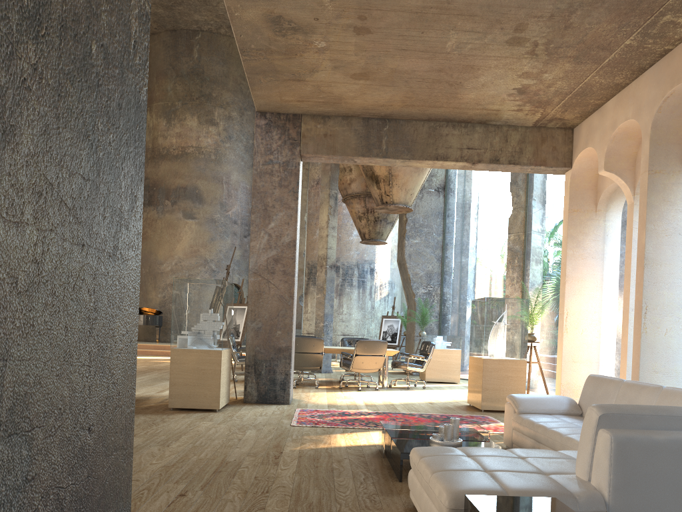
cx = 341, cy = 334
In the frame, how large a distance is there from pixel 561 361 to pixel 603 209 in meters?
2.13

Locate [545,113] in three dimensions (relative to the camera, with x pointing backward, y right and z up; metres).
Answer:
(-7.38, 2.57, 2.79)

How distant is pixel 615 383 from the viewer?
4643mm

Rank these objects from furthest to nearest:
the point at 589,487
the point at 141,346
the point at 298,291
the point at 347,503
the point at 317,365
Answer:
the point at 141,346
the point at 298,291
the point at 317,365
the point at 347,503
the point at 589,487

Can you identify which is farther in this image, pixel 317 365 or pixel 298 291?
pixel 298 291

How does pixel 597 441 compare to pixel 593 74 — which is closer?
pixel 597 441

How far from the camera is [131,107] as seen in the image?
109 centimetres

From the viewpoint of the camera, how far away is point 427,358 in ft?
35.2

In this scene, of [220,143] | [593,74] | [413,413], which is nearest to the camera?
[593,74]

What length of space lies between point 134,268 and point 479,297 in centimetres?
2987

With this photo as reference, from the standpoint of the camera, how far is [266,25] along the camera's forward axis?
18.1 feet

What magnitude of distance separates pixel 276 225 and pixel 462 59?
3.05m

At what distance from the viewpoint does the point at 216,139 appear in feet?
69.5

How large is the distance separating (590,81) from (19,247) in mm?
7031

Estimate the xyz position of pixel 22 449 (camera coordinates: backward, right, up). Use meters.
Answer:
(-0.74, -0.40, -0.14)

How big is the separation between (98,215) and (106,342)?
8.6 inches

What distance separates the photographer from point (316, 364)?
10002mm

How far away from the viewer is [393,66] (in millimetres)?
6248

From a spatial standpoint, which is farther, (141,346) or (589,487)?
(141,346)

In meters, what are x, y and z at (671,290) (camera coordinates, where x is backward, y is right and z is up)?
(-6.01, 3.39, 0.46)

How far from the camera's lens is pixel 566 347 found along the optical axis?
26.1 ft

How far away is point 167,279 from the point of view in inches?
829

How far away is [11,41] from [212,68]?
22809 millimetres
